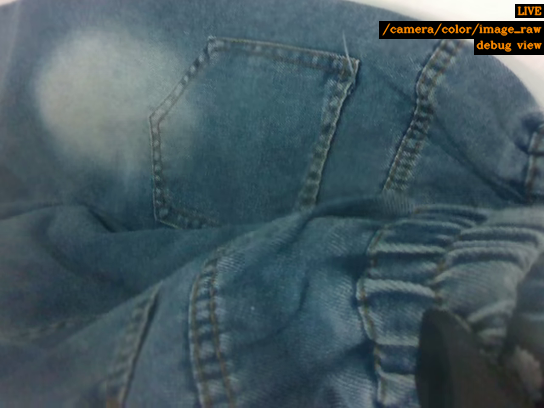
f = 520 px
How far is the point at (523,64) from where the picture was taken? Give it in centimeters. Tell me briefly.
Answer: 25.8 centimetres from the camera.
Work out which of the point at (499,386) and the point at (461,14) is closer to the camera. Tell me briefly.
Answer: Closer: the point at (499,386)
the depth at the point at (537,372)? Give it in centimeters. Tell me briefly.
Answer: That's 9.6 centimetres.
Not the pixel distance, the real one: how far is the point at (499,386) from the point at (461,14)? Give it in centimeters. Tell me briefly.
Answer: It comes to 23.5 centimetres.
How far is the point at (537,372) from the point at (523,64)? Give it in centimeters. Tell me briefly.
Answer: Around 20.6 centimetres, point to point.
